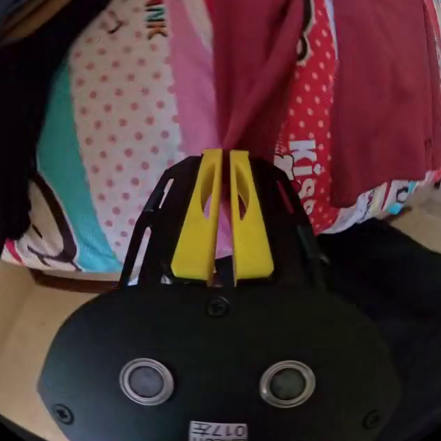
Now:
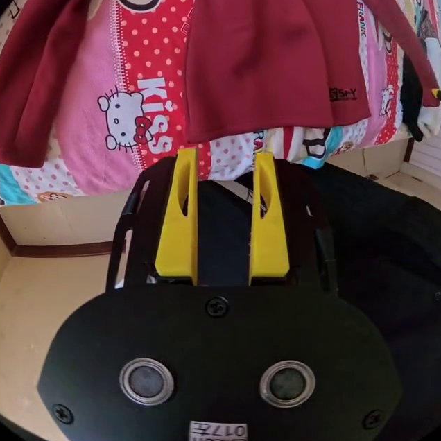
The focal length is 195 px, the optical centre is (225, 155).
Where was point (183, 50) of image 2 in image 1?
[331, 112]
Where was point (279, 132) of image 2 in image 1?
[384, 187]
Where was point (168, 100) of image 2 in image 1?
[317, 164]
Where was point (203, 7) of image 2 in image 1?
[349, 68]
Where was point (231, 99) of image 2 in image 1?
[364, 161]
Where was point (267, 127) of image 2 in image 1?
[382, 183]
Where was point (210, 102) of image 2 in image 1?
[351, 165]
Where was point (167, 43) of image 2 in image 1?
[318, 103]
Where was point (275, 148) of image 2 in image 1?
[378, 200]
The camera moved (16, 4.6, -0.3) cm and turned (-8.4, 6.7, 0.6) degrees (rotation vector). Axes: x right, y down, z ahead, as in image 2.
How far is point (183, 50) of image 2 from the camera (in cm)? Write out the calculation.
In image 1: (331, 112)
Lens distortion: too large to triangulate
Depth ≈ 22.7 cm
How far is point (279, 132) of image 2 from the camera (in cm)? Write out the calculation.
In image 1: (384, 187)
Lens distortion: too large to triangulate
Depth ≈ 31.9 cm
